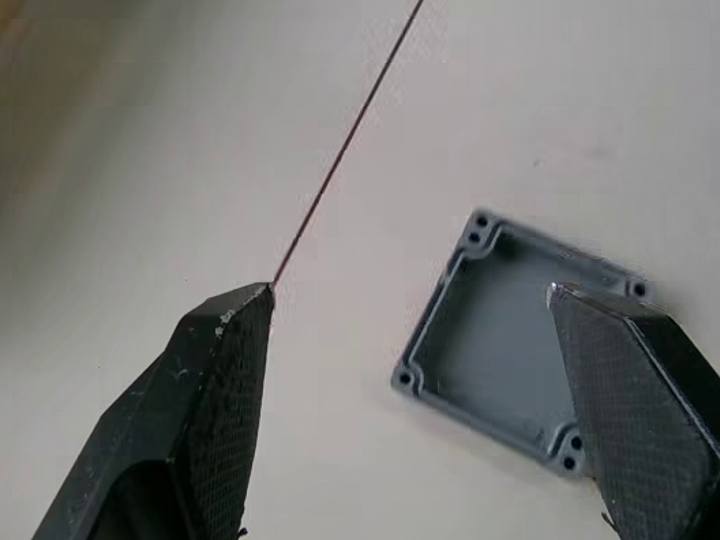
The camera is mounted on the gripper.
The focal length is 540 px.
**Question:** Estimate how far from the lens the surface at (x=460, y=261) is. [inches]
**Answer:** Estimated at 8.0 inches.

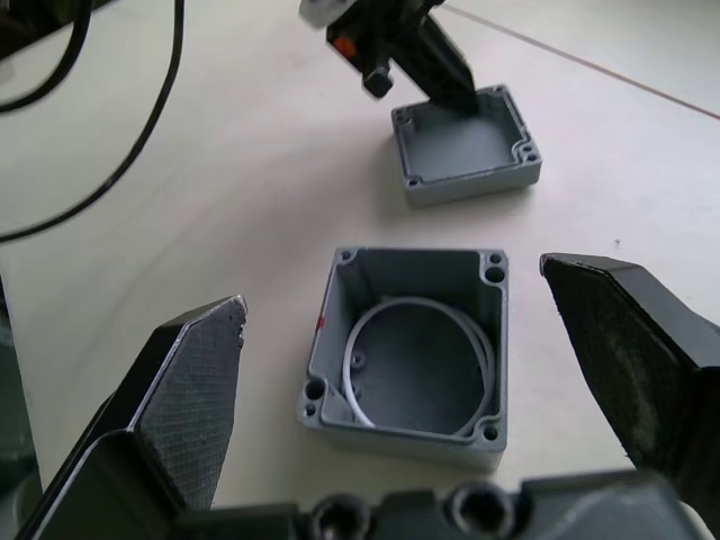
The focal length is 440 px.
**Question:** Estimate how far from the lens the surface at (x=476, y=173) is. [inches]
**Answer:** Estimated at 9.7 inches.

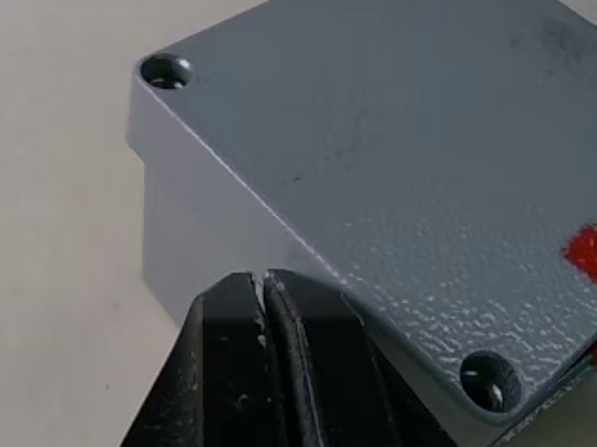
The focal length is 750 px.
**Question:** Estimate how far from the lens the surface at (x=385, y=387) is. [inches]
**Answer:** Estimated at 3.0 inches.

